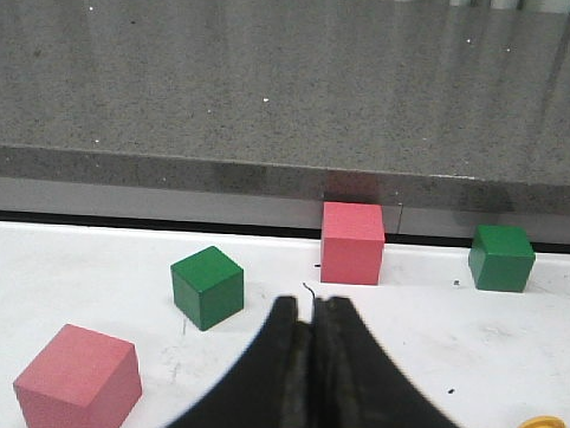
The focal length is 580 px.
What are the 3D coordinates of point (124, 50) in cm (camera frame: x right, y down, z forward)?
(-22.2, -22.8, 82.2)

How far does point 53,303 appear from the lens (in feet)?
1.837

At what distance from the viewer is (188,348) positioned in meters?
0.519

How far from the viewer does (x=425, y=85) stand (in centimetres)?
77.3

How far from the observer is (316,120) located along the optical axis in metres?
0.679

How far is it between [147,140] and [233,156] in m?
0.096

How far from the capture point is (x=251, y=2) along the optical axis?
1.040 m

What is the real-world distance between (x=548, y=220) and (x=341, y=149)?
23.9 cm

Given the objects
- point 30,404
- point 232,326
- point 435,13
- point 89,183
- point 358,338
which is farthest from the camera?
point 435,13

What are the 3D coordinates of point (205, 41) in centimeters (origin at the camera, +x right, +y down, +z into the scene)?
(-11.8, -25.5, 86.7)

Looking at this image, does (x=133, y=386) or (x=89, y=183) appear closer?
(x=133, y=386)

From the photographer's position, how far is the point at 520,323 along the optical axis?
0.555m

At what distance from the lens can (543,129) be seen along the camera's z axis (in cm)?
68.4

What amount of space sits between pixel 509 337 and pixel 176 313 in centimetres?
31.3

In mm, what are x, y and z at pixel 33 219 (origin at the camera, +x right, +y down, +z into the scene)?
(-277, 6, 663)

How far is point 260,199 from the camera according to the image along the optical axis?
628mm

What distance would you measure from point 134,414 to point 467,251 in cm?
38.4

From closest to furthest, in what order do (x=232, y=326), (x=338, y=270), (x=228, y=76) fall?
(x=232, y=326), (x=338, y=270), (x=228, y=76)

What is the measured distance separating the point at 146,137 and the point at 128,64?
20.3cm

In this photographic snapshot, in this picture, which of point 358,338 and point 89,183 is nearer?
point 358,338

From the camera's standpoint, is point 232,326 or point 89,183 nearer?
point 232,326

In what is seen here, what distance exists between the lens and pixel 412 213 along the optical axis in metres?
0.627

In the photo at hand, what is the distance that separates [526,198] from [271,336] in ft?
1.834
